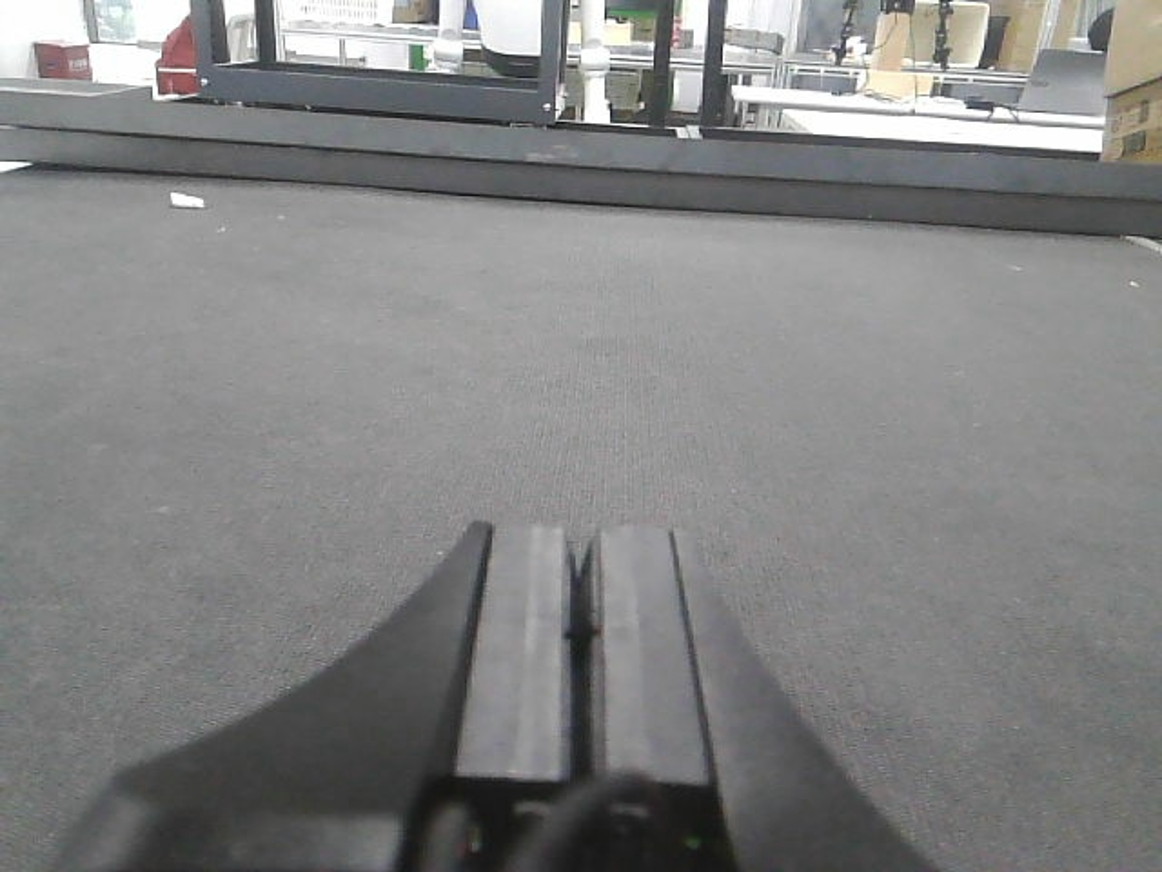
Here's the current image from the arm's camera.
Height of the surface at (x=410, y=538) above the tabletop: 0.000 metres
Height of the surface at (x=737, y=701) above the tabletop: 0.144 metres
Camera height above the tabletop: 0.205 metres
